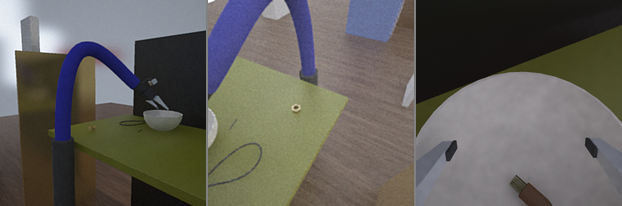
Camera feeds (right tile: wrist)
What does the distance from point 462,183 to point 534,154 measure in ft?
0.291

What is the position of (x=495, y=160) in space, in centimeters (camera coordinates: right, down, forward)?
(-2.7, 6.8, 21.7)

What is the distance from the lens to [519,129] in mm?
231

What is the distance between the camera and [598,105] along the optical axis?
0.606 feet

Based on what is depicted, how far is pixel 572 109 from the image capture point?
209 millimetres

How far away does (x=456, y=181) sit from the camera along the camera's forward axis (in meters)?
0.183

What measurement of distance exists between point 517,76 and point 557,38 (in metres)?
0.306

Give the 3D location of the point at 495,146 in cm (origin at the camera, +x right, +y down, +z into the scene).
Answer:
(-2.8, 5.2, 22.2)

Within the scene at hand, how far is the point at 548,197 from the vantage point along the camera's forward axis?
20.2 cm

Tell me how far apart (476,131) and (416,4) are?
0.171 m

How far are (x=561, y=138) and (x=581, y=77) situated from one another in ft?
0.439

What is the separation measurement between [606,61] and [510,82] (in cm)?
23.1

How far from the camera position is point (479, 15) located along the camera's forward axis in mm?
285

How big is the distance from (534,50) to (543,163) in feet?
0.960

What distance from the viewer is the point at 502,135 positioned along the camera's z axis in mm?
226

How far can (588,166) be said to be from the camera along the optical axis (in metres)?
0.202

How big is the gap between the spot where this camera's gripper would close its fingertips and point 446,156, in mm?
49

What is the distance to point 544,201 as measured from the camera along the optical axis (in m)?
0.187

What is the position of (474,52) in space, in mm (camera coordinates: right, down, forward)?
(-80, -93, 337)
